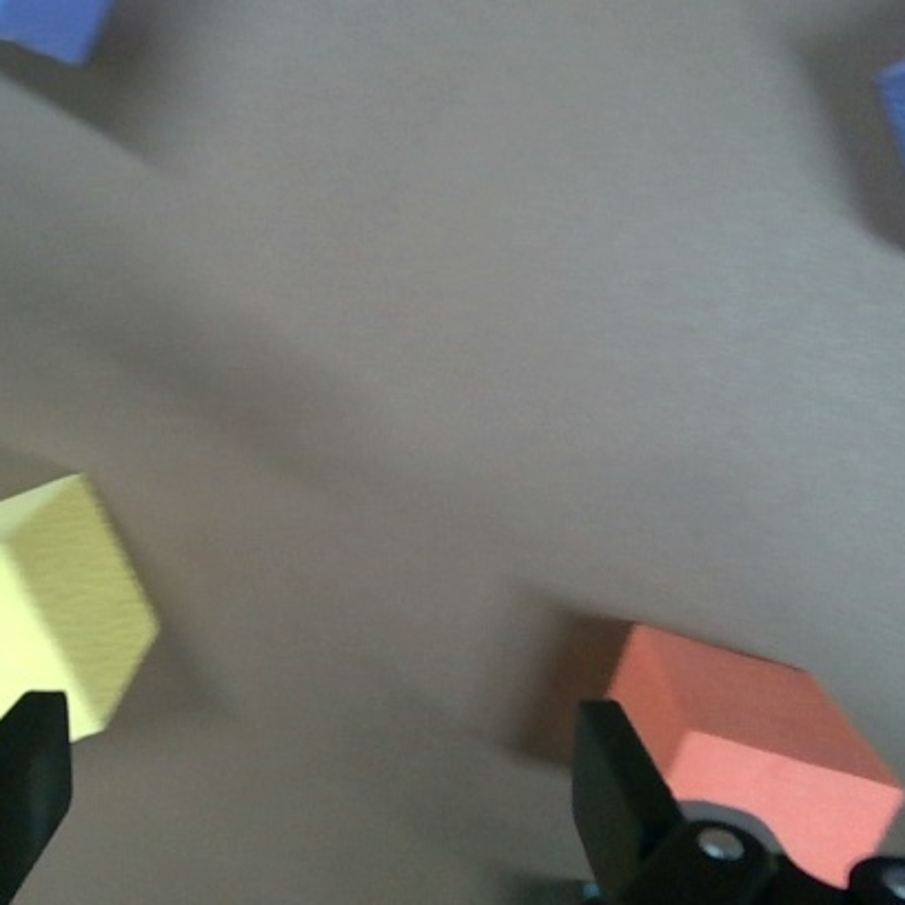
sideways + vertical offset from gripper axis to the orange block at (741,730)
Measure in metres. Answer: 0.110m to the right, 0.029m down
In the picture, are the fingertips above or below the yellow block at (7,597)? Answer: below
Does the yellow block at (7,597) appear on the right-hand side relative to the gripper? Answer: no
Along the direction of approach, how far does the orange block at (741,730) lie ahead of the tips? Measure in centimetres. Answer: 6.7cm
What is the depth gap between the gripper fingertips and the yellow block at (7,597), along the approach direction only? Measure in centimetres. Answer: 6.0cm
